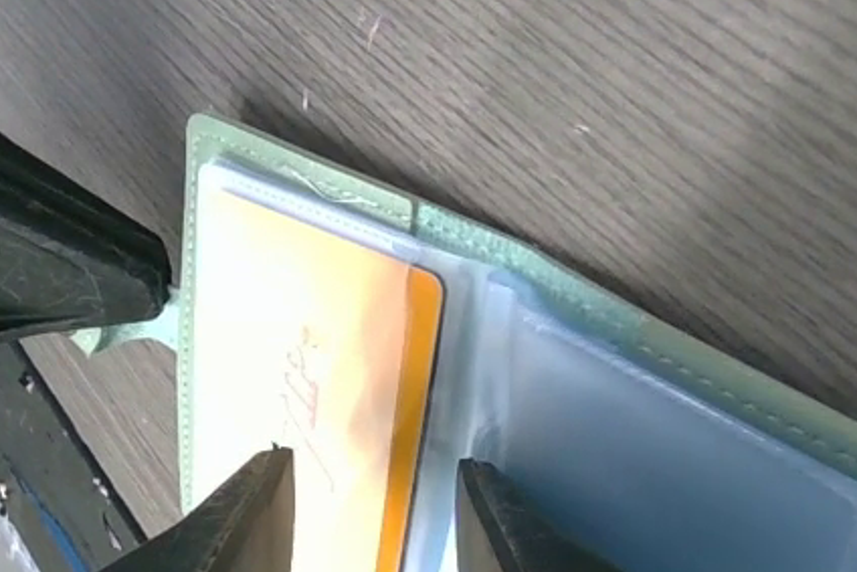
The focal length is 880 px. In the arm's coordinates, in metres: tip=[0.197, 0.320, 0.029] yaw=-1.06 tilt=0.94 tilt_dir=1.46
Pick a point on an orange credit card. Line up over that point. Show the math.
Orange credit card: at (318, 310)
Going straight down, the gripper lands at: (404, 456)
Gap right in the picture ≈ -0.020 m
Gap up in the picture ≈ 0.022 m
Picture right, in the arm's axes = (cos(yaw), sin(yaw)) = (cos(-1.06), sin(-1.06)) = (0.489, -0.872)
Picture up, in the arm's axes = (-sin(yaw), cos(yaw)) = (0.872, 0.489)
Move = gap right × picture right + gap up × picture up = -0.020 × (0.489, -0.872) + 0.022 × (0.872, 0.489) = (0.009, 0.028) m
Target = tip + move = (0.197, 0.320) + (0.009, 0.028) = (0.206, 0.348) m
Distance to move = √(0.009² + 0.028²) = 0.029 m
Lined up before the move (within 0.02 m)? 0.029 ≥ 0.02, so no
